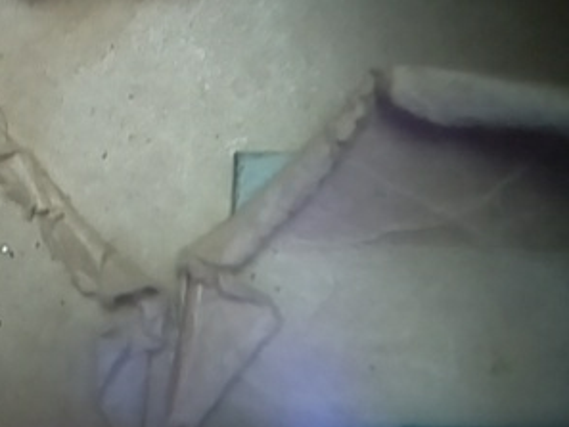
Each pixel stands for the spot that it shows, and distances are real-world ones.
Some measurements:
Report the point-to-point distance between pixel (353, 359) and pixel (50, 355). No need to be exact.
4 centimeters.
So how far away from us is pixel (50, 355) in this picture? No need to be exact.
7 centimeters.
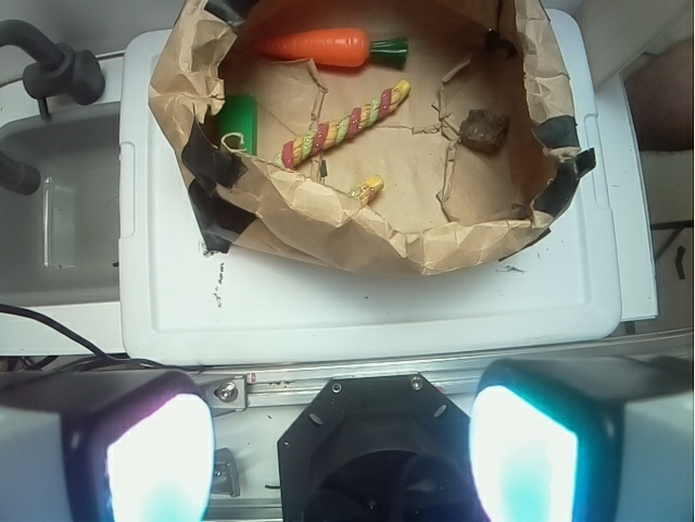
Report the point-to-point distance between the rock at (483, 127) and pixel (216, 265). No need to be exact.
24 centimeters.
So how far away from us is pixel (352, 72) in this picture? No need to be exact.
30 centimeters.
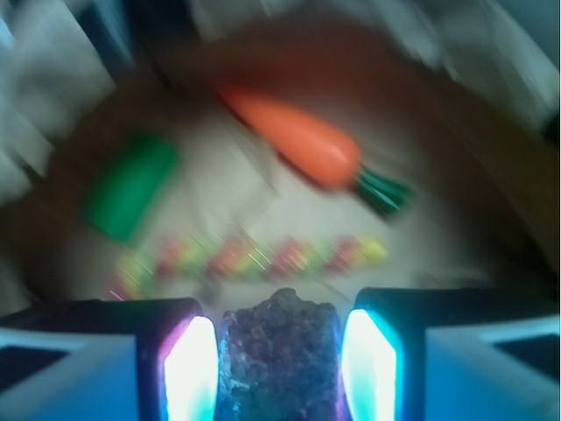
Report the point-to-point distance between pixel (308, 160) and pixel (308, 254). No need to be exact.
5 centimeters.
So how far away from us is pixel (308, 160) in this picture? No need to be exact.
16 centimeters.
